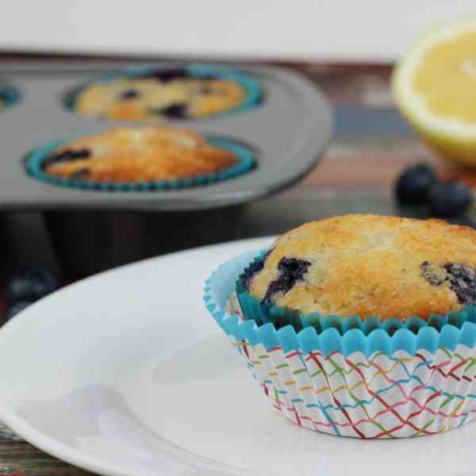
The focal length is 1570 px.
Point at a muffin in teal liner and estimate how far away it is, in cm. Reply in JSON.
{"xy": [140, 159], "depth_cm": 47.6}
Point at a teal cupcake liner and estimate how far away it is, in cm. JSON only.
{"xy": [143, 186], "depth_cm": 46.3}
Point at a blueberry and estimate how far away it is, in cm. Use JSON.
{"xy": [30, 285], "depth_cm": 43.7}
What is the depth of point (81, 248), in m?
0.455
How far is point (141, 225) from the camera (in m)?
0.446
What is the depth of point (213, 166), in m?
0.482
